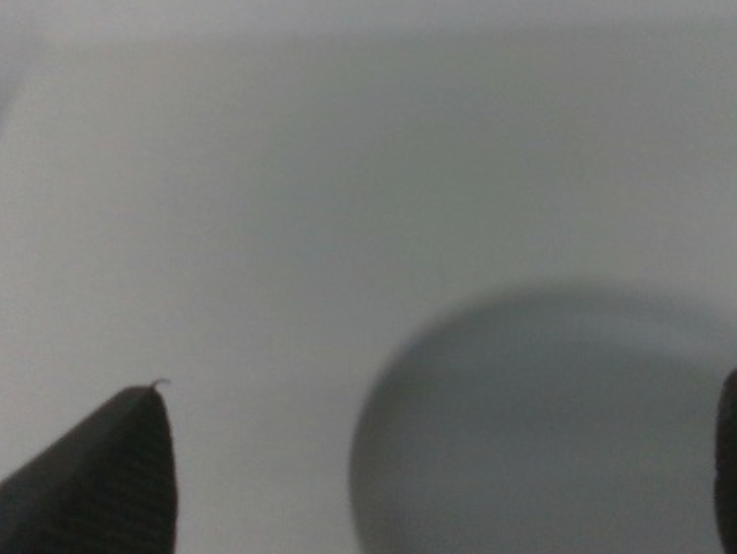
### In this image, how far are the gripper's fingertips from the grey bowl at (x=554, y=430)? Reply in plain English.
Distance is 22.9 centimeters.

